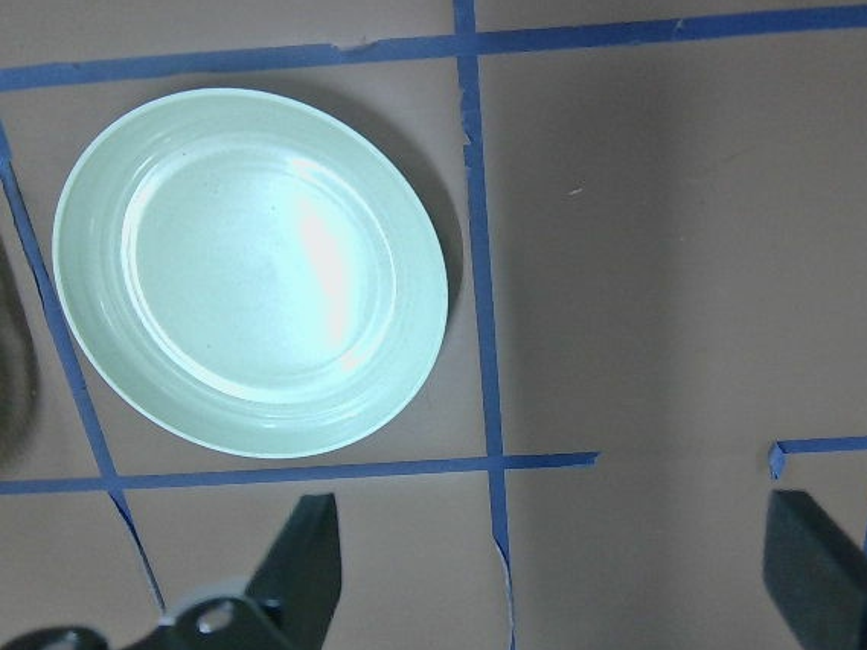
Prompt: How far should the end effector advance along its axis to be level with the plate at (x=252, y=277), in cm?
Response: Around 22.4 centimeters forward.

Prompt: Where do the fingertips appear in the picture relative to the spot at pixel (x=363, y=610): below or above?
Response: In the picture, the fingertips are above the spot at pixel (x=363, y=610).

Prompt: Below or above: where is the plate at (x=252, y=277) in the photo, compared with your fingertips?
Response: The plate at (x=252, y=277) appears above the fingertips in the photo.

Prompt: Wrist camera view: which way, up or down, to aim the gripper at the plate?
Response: Go up.

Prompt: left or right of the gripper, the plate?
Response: Left.

